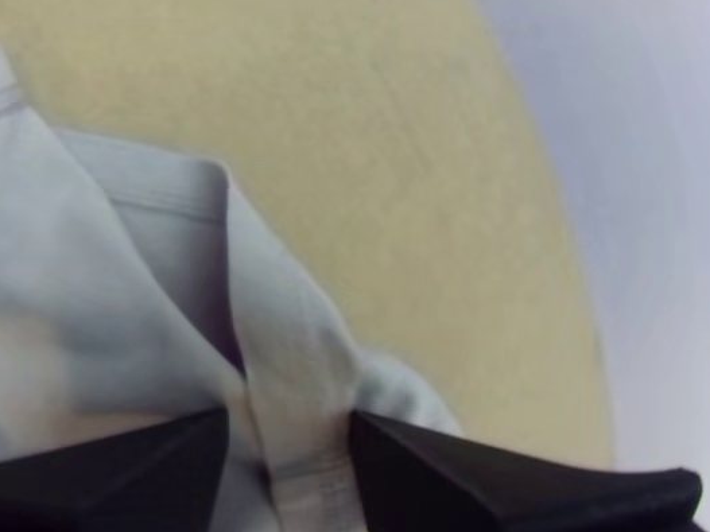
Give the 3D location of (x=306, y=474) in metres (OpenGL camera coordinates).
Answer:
(-0.013, -0.061, -0.127)

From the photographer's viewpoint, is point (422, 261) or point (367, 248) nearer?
point (367, 248)

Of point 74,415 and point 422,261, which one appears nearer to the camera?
point 74,415

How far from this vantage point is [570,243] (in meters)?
0.342

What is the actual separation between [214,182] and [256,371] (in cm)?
5.4

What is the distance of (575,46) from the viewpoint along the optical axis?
0.349m

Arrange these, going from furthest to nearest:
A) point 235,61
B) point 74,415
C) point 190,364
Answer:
point 235,61 > point 190,364 > point 74,415

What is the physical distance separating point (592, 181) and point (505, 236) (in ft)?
0.787

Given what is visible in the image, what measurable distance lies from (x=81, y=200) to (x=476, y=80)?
22.6 centimetres

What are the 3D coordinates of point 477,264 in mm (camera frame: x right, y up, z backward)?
(63, 1, -234)

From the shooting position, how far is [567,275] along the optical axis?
13.16 inches

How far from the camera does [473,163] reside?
23.9 centimetres

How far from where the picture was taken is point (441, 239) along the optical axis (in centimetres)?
21.2

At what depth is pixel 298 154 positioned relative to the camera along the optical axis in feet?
0.514

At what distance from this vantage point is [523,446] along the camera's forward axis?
0.906 ft

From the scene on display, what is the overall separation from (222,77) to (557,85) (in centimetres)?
35.8

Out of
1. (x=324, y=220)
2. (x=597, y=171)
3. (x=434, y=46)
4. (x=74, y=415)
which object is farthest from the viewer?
(x=597, y=171)

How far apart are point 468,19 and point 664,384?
1.747ft

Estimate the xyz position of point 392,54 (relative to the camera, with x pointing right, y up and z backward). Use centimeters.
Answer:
(2.0, 9.7, -19.8)

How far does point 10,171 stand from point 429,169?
6.65 inches

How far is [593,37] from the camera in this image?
334 mm

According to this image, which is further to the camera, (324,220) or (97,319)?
(324,220)

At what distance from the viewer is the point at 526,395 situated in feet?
0.907
